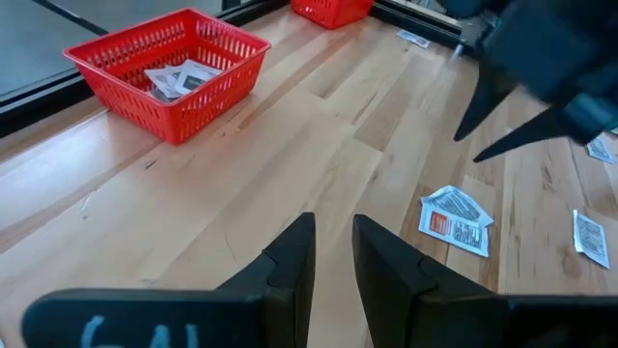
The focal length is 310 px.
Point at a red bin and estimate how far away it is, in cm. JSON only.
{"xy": [185, 35], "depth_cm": 35.8}
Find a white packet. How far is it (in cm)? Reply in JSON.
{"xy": [442, 225], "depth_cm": 28.4}
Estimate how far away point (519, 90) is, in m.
0.51
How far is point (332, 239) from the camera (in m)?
0.25
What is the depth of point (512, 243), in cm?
28.8
